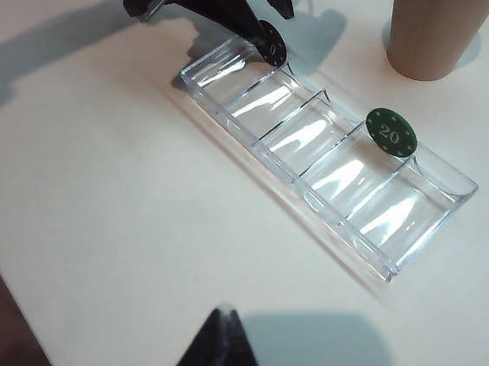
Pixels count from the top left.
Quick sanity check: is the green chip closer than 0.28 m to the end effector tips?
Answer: yes
